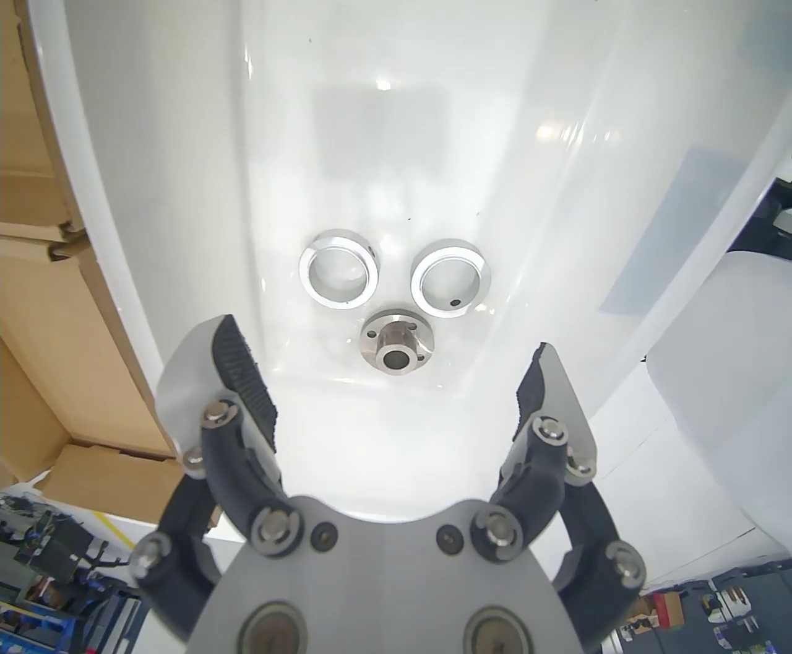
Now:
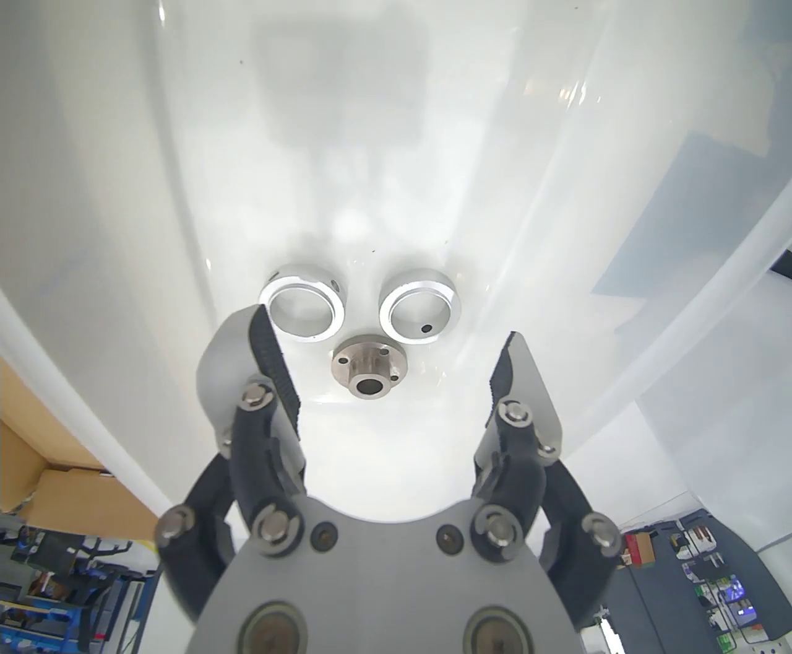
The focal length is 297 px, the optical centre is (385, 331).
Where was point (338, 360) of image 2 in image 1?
[366, 334]
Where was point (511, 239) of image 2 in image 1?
[541, 213]
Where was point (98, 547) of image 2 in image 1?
[100, 558]
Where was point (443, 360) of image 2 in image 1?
[470, 343]
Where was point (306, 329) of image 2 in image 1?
[340, 294]
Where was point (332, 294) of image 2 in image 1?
[368, 257]
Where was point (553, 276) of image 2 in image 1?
[582, 254]
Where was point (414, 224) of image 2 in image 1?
[449, 193]
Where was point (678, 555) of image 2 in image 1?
[709, 618]
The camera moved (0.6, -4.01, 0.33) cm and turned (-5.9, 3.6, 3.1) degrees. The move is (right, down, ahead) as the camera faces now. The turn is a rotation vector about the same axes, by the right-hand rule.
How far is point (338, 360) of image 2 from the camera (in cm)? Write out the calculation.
Same point in image 1: (366, 334)
Lens distortion: small
Without the rotation = (366, 334) rotated by (5.9, -3.6, -3.1) degrees = (346, 305)
Shift in y = 305 - 360 = -55 px
Pixels from centre = 305 - 331 = -26 px
Depth = (focal length * move down - pixels from centre * move ahead) / shift = (297 * (-4.01) - (-26) * 0.33) / (-55) = (-1190.97 - (-8.58)) / (-55) = -1182.39 / (-55) = 21.5 cm
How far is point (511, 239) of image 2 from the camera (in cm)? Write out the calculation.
Same point in image 1: (541, 213)
Lens distortion: small
Without the rotation = (541, 213) rotated by (5.9, -3.6, -3.1) degrees = (517, 172)
Shift in y = 172 - 239 = -67 px
Pixels from centre = 172 - 331 = -159 px
Depth = (focal length * move down - pixels from centre * move ahead) / shift = (297 * (-4.01) - (-159) * 0.33) / (-67) = (-1190.97 - (-52.47)) / (-67) = -1138.5 / (-67) = 17.0 cm
